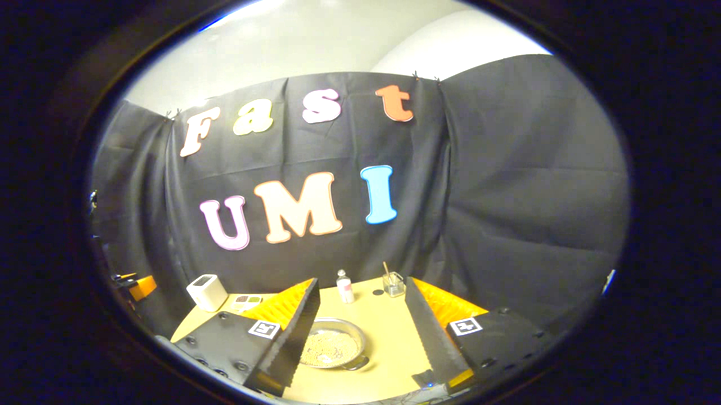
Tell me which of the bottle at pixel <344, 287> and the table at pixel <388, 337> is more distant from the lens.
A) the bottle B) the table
A

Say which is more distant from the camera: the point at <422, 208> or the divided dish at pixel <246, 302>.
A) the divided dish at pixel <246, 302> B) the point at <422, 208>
B

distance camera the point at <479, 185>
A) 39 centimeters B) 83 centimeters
B

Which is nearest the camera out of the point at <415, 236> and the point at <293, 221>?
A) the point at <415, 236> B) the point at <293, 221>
B

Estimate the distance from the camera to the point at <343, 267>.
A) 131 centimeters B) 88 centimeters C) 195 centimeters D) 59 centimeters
B

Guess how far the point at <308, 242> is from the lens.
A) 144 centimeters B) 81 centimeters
B

